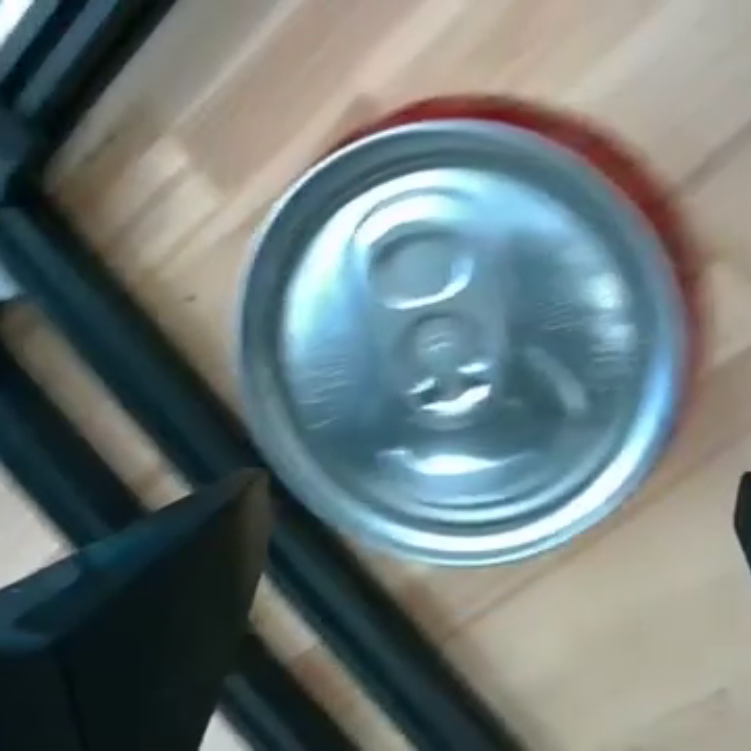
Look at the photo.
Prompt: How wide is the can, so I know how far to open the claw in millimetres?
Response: 127

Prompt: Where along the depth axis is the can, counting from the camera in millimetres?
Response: 184

